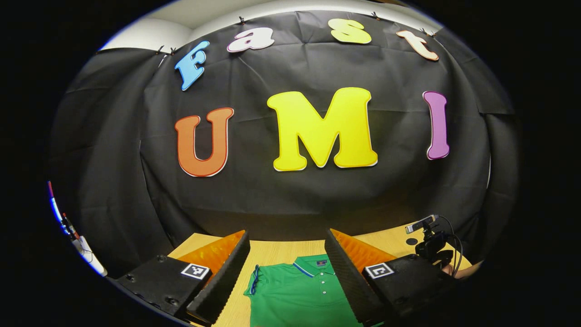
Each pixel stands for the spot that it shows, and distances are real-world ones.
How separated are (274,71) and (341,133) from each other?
308 mm

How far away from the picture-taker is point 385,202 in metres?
0.425

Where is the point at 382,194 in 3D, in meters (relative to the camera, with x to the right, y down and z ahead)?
(0.315, 0.112, 0.418)

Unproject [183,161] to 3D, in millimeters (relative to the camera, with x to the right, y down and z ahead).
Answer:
(-412, -19, 448)

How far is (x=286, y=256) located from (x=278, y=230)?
0.376 ft

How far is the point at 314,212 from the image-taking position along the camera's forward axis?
1.458 ft

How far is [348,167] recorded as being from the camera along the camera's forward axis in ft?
1.342

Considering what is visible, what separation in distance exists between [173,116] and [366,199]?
2.651 ft

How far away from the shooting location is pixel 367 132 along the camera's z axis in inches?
15.15

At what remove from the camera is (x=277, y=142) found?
0.417m

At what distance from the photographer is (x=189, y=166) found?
450mm

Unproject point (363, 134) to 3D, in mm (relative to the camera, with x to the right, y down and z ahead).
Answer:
(218, -106, 387)

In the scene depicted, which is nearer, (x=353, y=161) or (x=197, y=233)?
(x=353, y=161)

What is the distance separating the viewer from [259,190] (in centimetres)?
44.4

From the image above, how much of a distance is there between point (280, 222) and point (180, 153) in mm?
476

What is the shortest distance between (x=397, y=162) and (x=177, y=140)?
818mm

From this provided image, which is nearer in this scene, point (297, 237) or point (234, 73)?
point (234, 73)

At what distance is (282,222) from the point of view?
461 mm

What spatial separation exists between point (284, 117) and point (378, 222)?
1.784 feet

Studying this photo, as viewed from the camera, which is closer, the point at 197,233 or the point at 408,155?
the point at 408,155

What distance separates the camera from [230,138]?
423 millimetres
